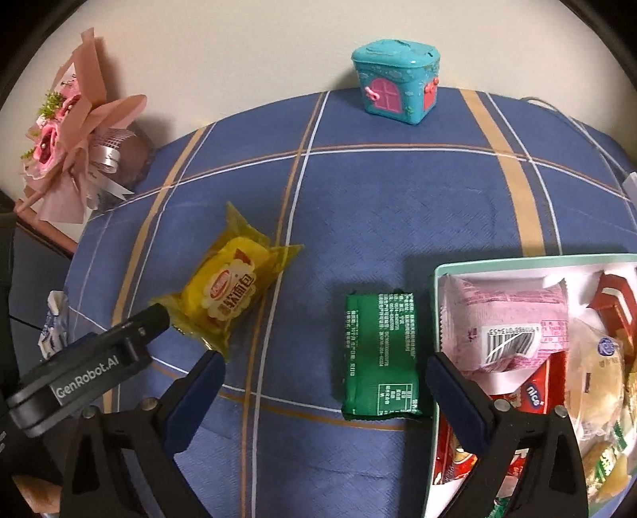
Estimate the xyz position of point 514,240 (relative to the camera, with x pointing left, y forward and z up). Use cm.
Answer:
(-14.9, 14.5, 3.0)

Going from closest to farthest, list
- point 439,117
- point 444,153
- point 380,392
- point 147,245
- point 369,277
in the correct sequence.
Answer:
point 380,392
point 369,277
point 444,153
point 439,117
point 147,245

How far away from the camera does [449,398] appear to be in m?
0.080

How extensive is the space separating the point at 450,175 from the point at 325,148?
0.126m

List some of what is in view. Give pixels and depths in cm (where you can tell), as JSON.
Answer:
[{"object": "teal toy house", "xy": [394, 88], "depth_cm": 18.2}, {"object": "white cable", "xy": [577, 124]}, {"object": "green snack packet", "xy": [378, 355], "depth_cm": 12.7}, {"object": "yellow packet", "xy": [227, 291], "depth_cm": 14.8}, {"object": "white tray", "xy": [438, 275], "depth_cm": 12.7}]

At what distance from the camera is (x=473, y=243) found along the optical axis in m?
0.155

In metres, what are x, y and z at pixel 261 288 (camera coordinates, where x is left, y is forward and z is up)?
(0.043, 0.167, -0.006)

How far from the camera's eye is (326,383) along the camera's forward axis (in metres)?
0.151

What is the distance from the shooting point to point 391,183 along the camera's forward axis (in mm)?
191

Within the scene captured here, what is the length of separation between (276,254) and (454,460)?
0.566 feet

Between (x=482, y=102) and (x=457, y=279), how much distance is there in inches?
11.27

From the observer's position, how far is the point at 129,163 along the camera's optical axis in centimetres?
31.4

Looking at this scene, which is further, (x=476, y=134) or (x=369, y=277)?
(x=476, y=134)

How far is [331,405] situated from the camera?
0.476ft

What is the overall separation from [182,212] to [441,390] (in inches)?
12.16

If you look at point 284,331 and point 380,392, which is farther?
point 284,331

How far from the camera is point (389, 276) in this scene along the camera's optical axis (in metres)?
0.164

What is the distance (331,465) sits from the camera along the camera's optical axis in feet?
0.423
